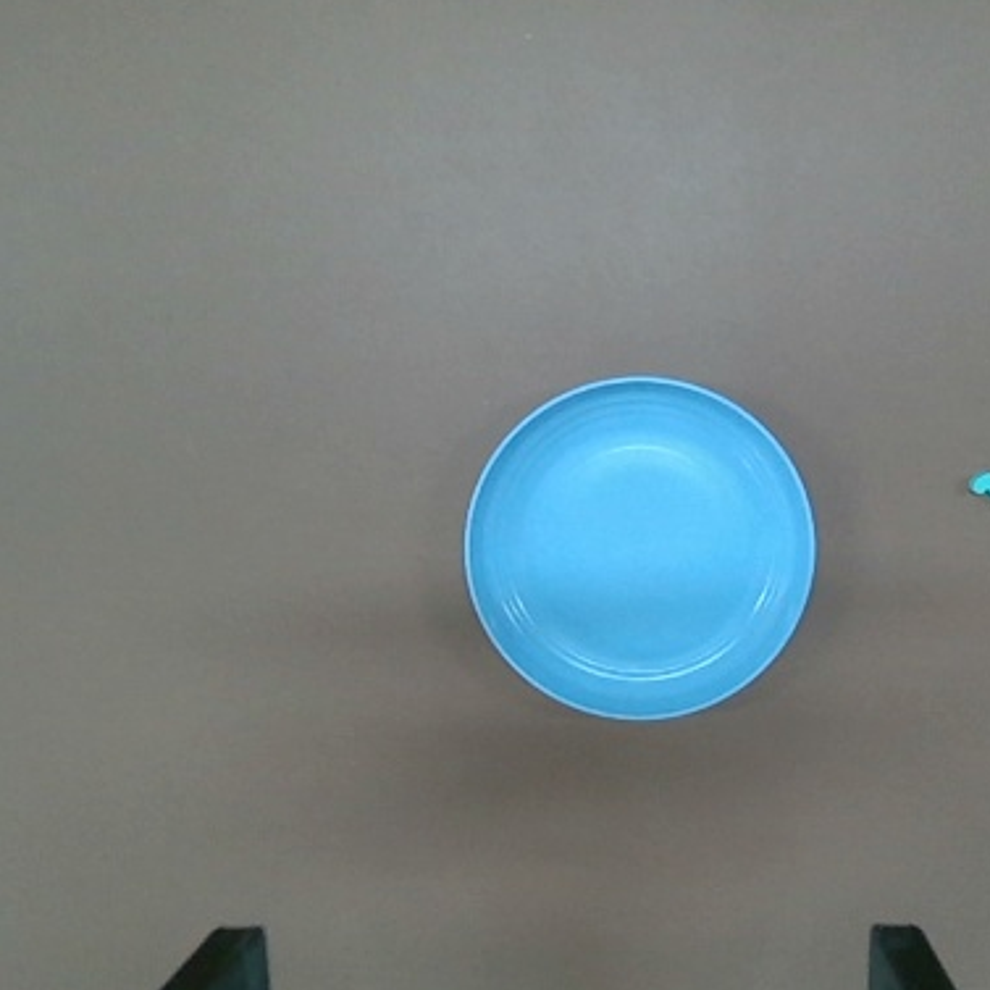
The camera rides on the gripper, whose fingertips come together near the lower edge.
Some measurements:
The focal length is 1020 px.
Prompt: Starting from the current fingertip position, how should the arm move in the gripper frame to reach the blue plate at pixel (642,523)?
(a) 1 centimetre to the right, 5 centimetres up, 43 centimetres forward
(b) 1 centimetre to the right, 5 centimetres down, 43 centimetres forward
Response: a

